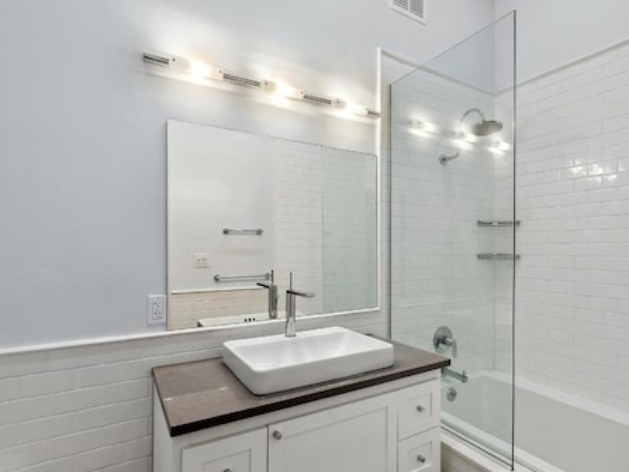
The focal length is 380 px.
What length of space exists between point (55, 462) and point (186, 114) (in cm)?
138

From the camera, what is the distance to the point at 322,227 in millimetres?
1996

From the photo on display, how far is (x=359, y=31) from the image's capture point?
6.96ft

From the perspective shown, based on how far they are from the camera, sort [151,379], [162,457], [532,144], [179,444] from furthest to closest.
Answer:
1. [532,144]
2. [151,379]
3. [162,457]
4. [179,444]

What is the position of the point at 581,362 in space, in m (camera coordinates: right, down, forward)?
(1.54, 0.73, 2.03)

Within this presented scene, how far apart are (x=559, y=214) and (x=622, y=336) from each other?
0.74 metres

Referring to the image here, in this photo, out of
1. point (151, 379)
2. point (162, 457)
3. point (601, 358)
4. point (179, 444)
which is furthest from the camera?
point (601, 358)

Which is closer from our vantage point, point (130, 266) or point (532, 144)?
point (130, 266)

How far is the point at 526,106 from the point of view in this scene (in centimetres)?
241

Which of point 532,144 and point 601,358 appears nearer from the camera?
point 601,358

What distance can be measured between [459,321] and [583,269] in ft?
2.63

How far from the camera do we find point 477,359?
74.3 inches

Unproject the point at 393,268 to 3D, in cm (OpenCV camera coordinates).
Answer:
(47, 19, 218)

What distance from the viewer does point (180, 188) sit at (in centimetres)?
166

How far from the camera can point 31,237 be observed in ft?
4.70

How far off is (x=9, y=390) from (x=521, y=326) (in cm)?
257

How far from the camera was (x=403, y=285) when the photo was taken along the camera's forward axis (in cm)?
216

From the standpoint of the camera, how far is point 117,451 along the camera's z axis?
1.50 meters

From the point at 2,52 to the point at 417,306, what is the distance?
203 cm

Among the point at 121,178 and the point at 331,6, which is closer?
the point at 121,178

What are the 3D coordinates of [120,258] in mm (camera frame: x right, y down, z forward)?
(-735, 91, 1558)

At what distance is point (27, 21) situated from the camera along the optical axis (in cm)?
146

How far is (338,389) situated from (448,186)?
49.7 inches
